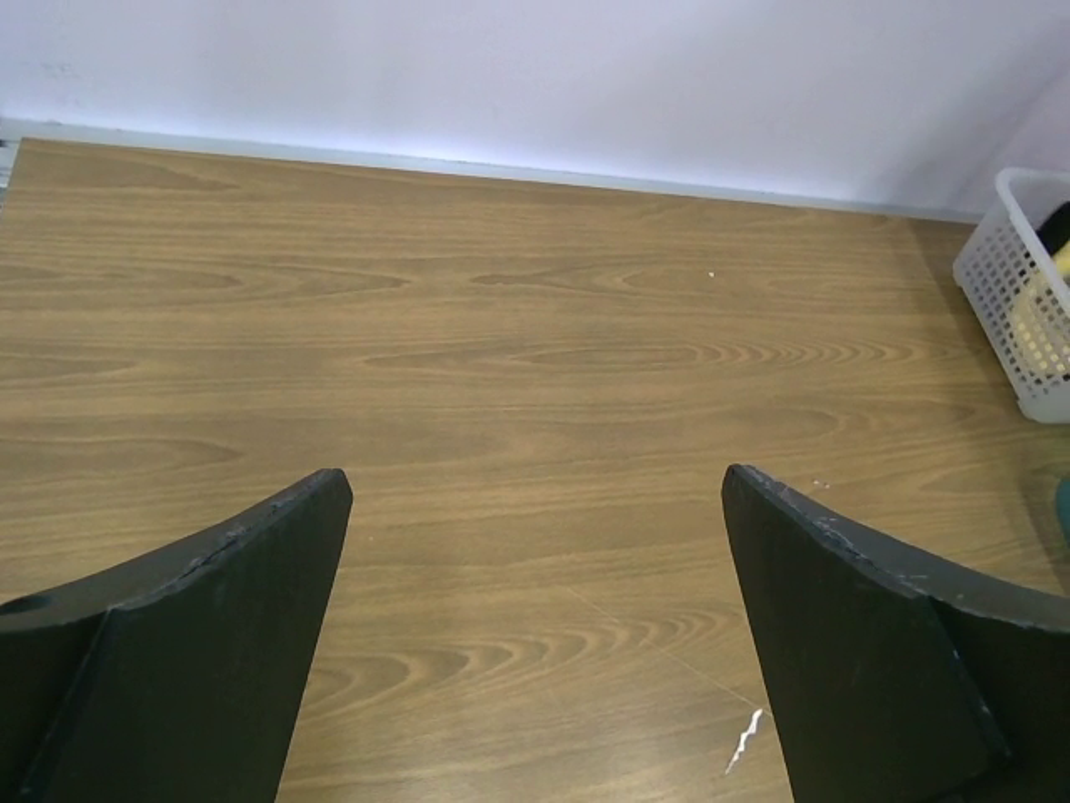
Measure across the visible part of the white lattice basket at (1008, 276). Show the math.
Real size ≈ 20.6 cm
Opposite edges: (1012, 169), (1012, 383)
Size in the image = 383 - 169 = 214 px
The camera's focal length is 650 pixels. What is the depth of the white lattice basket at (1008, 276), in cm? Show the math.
Distance from the camera = focal length · real size / size in the image = 650 · 20.6 / 214 = 62.6 cm
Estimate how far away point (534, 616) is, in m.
0.417
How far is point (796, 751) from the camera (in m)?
0.109
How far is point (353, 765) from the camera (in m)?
0.353
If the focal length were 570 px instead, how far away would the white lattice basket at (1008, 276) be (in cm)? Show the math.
Distance from the camera = focal length · real size / size in the image = 570 · 20.6 / 214 = 54.9 cm
